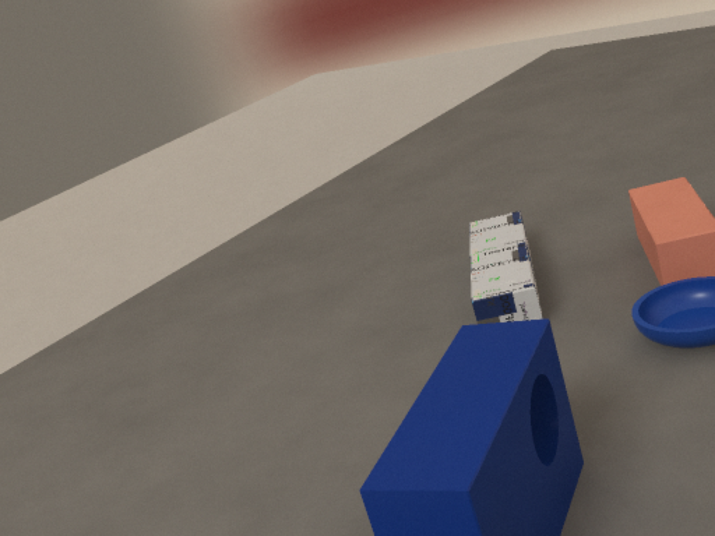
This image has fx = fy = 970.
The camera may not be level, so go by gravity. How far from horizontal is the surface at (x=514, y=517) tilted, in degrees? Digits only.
90

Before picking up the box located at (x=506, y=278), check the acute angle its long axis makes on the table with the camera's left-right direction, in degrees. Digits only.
84

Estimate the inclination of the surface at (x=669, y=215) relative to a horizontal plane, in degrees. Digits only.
0

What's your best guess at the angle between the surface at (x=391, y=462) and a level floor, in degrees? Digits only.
0

